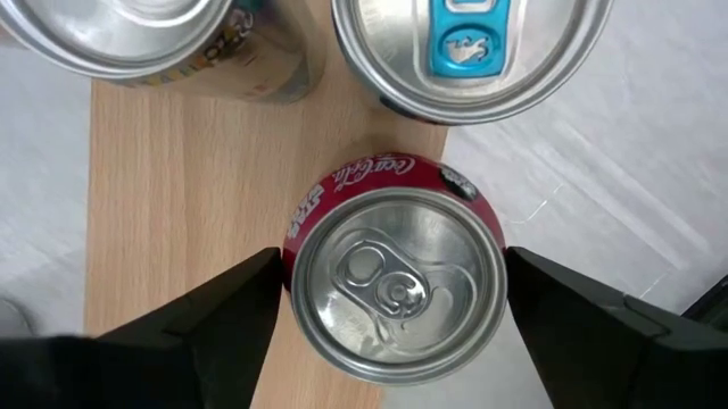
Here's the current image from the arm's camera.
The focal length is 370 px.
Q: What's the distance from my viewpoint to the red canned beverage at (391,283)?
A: 3.8 in
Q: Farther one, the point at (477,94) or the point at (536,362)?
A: The point at (536,362)
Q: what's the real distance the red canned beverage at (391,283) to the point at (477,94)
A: 2.0 in
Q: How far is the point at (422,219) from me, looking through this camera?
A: 3.7 in
